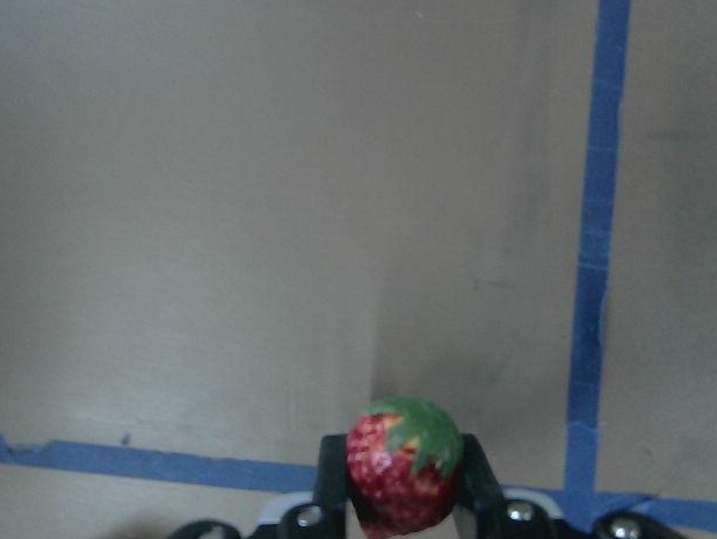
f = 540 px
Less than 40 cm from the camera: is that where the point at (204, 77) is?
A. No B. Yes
B.
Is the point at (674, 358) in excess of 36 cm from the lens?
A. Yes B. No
B.
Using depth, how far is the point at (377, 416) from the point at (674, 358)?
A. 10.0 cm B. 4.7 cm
A.
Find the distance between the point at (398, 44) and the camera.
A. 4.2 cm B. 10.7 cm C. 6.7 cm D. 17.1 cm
D.
